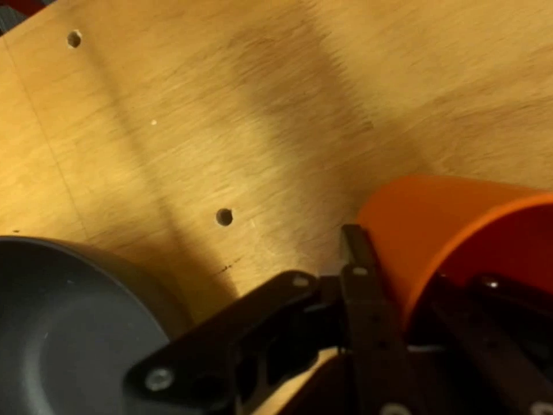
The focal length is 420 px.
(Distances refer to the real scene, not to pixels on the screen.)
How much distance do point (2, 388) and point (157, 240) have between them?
0.13 meters

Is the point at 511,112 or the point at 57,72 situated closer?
the point at 511,112

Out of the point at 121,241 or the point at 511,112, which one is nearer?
the point at 511,112

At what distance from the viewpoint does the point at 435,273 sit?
12.6 centimetres

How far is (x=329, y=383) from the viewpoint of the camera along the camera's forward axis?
0.09 metres

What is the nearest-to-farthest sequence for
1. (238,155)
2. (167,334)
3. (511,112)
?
(167,334), (511,112), (238,155)

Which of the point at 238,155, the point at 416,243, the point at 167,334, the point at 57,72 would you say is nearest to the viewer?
the point at 416,243

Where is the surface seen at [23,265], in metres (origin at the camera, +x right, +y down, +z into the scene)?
(-0.126, 0.029, 0.214)

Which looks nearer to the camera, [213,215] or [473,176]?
[473,176]

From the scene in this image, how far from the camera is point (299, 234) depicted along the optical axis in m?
0.22

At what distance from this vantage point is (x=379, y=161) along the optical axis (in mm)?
206

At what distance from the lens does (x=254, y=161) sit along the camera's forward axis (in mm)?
221

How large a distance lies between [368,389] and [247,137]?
0.545ft

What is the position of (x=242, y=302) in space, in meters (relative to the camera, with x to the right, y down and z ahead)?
(-0.009, 0.025, 0.111)

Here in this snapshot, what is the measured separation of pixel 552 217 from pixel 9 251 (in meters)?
0.22

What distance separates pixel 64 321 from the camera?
0.820 feet

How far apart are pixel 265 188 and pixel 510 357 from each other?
0.499 feet

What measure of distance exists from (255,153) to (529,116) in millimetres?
131

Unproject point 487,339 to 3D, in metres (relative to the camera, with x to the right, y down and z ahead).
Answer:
(0.045, 0.028, 0.088)

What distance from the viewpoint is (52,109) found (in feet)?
0.81

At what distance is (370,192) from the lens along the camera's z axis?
0.21m

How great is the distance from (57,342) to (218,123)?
0.16 m

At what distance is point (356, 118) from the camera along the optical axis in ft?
0.68
